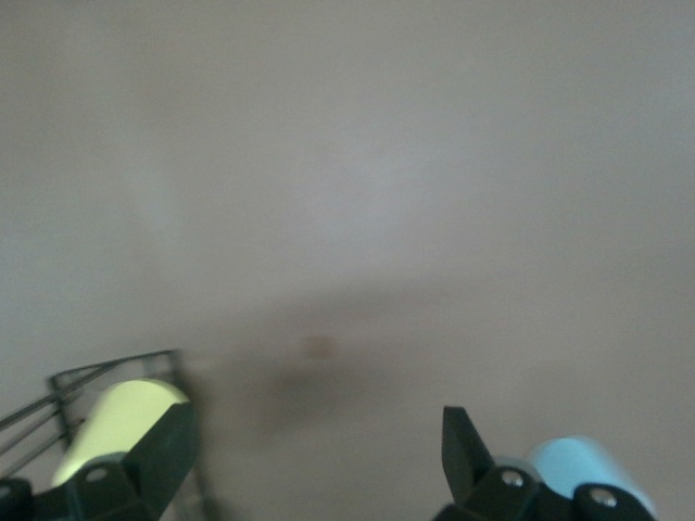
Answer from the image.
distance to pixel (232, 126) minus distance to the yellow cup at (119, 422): 0.120 m.
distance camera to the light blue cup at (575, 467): 0.398 m.
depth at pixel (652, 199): 0.442 m.
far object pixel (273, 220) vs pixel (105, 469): Pixel (273, 220).
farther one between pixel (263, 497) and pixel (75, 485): Pixel (263, 497).
